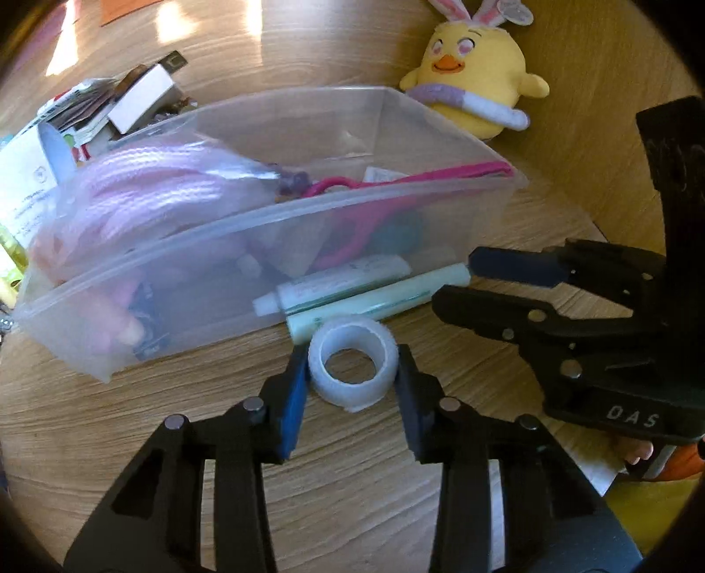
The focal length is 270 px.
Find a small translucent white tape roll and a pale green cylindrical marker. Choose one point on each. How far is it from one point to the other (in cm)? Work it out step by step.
Small translucent white tape roll: pixel (351, 366), depth ≈ 12.9 cm
Pale green cylindrical marker: pixel (379, 300), depth ≈ 13.5 cm
Difference across the image ≈ 3.5 cm
Depth difference = 13.5 − 12.9 = 0.6 cm
Distance = √(difference across the image² + depth difference²) = √(3.5² + 0.6²) = 3.6 cm
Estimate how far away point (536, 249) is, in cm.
19.2
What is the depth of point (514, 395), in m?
0.121
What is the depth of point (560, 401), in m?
0.050
